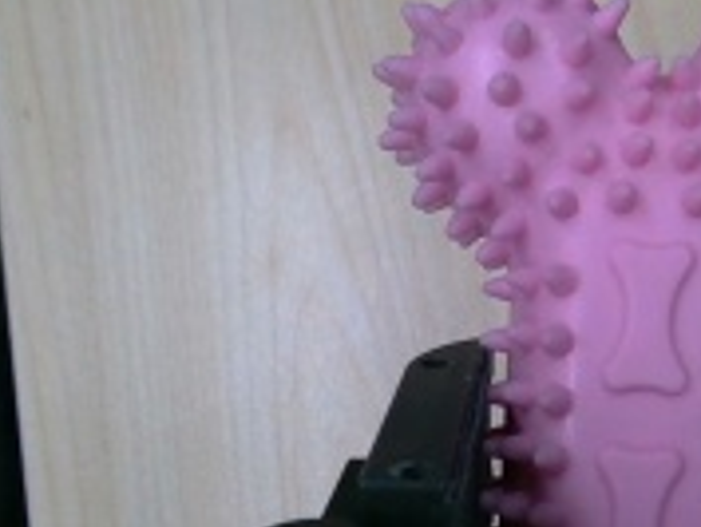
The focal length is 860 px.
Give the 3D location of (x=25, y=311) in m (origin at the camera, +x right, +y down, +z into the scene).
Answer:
(-0.070, 0.011, 0.211)

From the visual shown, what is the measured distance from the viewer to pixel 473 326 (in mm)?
175

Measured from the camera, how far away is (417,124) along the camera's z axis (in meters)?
0.082

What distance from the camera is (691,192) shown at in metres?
0.069

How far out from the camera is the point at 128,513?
190mm

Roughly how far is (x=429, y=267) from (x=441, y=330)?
0.54 inches

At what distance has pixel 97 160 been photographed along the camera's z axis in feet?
0.707

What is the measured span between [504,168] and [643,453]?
0.090ft

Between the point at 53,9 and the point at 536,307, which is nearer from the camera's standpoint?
the point at 536,307

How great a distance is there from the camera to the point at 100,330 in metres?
0.203

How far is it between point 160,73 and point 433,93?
0.485ft

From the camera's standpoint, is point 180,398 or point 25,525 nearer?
point 180,398

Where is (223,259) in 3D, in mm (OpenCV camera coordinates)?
(-26, 0, 198)

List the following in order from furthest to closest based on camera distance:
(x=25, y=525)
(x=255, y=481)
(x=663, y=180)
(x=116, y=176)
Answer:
(x=25, y=525), (x=116, y=176), (x=255, y=481), (x=663, y=180)

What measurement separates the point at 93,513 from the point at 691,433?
0.154 meters

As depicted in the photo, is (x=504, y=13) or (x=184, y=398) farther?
(x=184, y=398)

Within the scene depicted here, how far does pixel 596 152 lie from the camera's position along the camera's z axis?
7.2cm

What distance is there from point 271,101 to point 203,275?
4.2cm

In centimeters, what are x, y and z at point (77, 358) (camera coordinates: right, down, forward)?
(-5.8, 2.1, 20.3)

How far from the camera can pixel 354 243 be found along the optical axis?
7.43 inches

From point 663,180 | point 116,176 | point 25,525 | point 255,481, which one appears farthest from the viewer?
point 25,525

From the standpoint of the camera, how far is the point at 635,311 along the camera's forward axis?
0.229 feet
